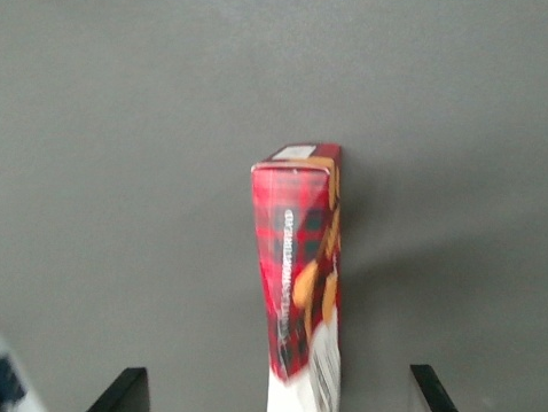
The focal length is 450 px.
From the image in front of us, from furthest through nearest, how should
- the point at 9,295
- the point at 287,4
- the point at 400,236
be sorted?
1. the point at 9,295
2. the point at 400,236
3. the point at 287,4

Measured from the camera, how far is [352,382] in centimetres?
37.0

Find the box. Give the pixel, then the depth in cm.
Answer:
[304,289], 24.7 cm

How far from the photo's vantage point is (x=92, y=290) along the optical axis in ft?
1.29

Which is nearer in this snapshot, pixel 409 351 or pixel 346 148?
pixel 346 148

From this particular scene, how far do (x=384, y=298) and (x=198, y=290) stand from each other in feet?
0.50

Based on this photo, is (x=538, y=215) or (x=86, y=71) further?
(x=86, y=71)

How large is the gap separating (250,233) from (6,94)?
21.7cm

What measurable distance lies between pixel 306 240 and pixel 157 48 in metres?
0.19

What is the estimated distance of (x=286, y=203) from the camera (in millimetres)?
236

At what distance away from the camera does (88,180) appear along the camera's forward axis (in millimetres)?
369

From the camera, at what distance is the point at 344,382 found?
371 millimetres

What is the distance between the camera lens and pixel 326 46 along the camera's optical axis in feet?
1.03

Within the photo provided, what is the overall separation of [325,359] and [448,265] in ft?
0.40

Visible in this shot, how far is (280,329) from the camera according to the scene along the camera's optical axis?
0.24m

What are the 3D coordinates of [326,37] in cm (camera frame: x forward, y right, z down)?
(31.4, 3.7, -11.7)

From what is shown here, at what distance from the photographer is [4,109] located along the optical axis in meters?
0.37

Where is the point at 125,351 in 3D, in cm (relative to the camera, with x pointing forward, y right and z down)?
(40.1, -13.2, 13.0)
